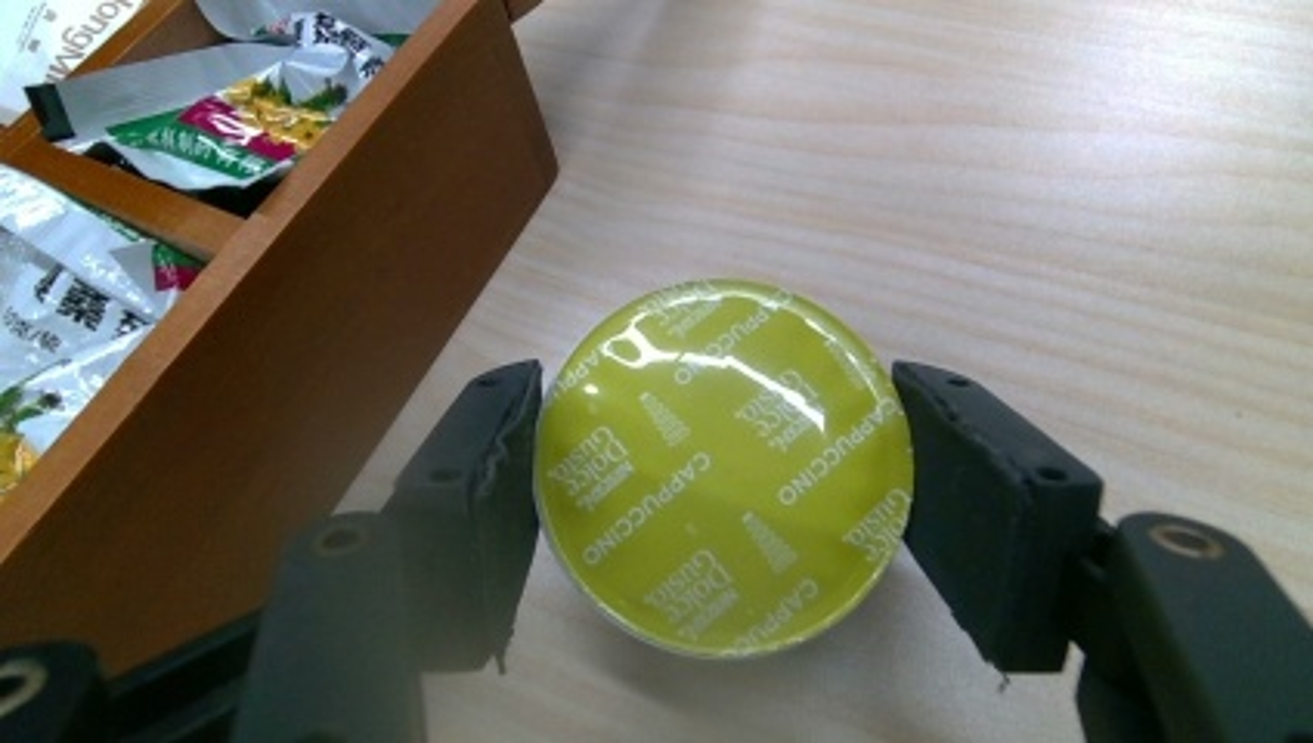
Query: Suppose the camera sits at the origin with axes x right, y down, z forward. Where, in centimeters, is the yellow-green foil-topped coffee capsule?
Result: (0.8, 1.2, 8.1)
